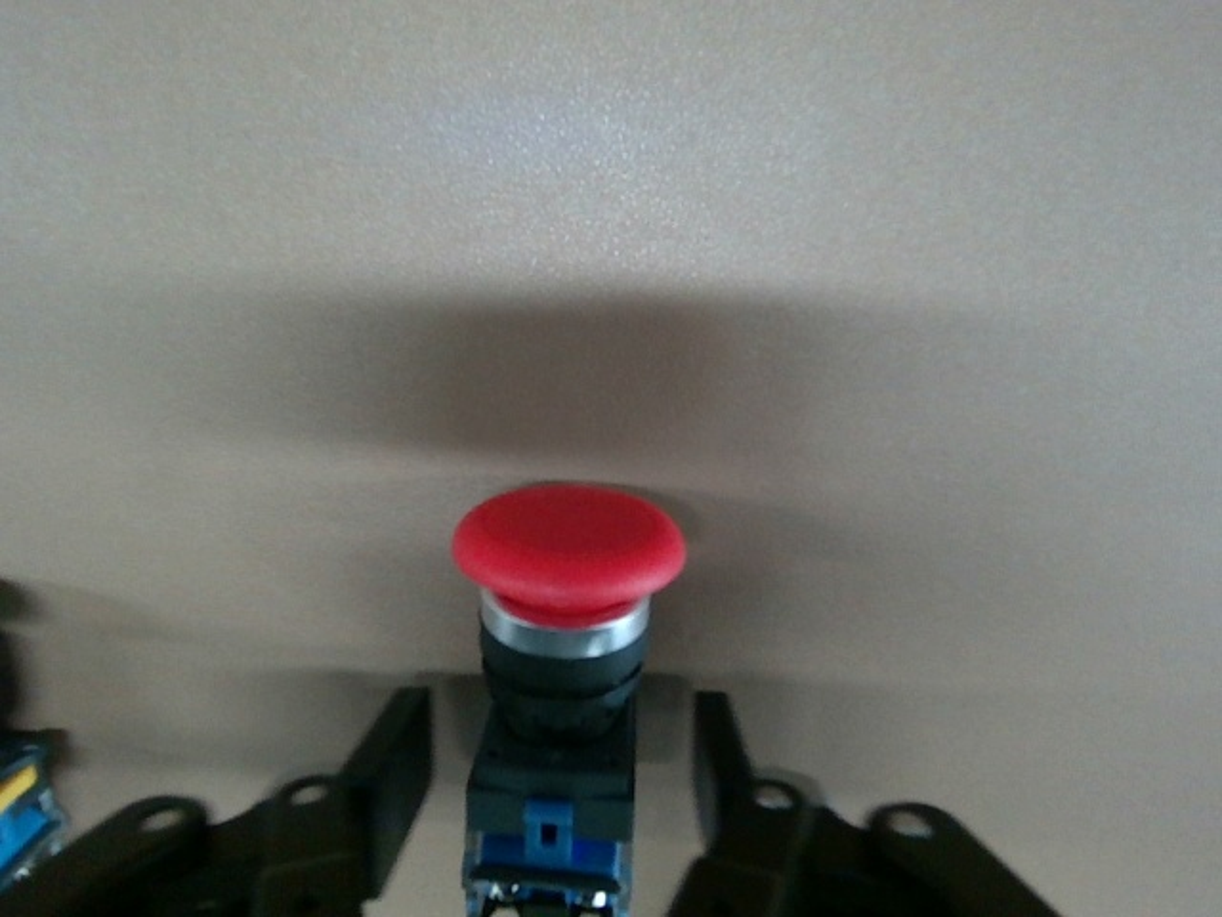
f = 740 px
Q1. If I'm looking through this camera, how far away is the red button (inches)? A rough figure will do. Just the number.
A1. 5

Q2. Does the red button measure less than 2.9 inches from side to side?
A2. yes

